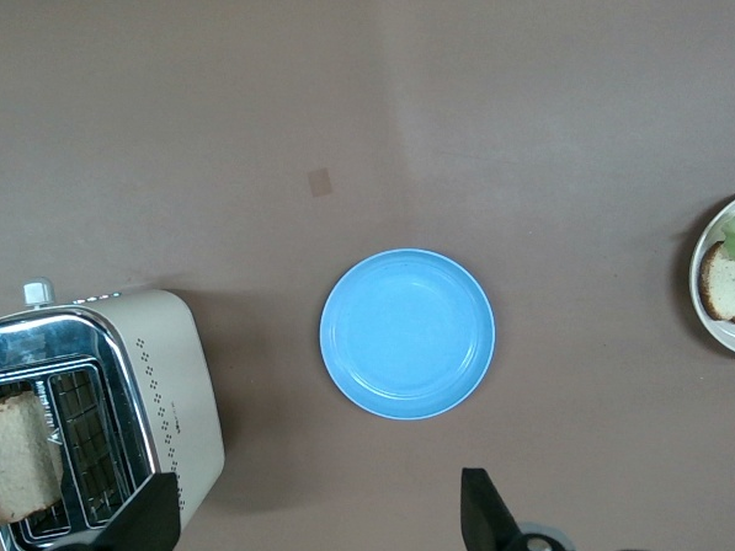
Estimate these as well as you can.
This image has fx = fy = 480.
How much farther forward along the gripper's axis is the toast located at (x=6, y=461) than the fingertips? 8.3 in.
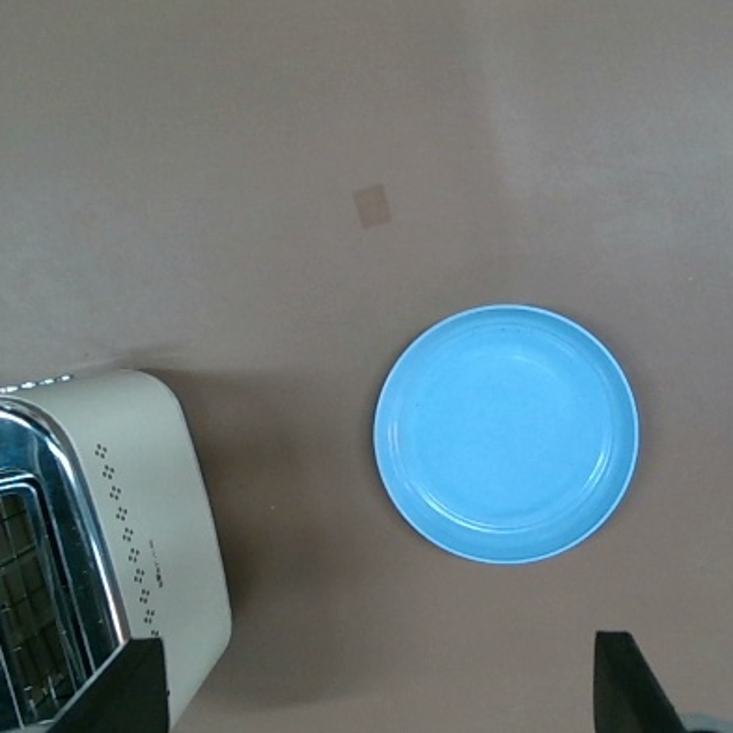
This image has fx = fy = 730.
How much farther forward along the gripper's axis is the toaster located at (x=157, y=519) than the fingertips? 12.1 in.
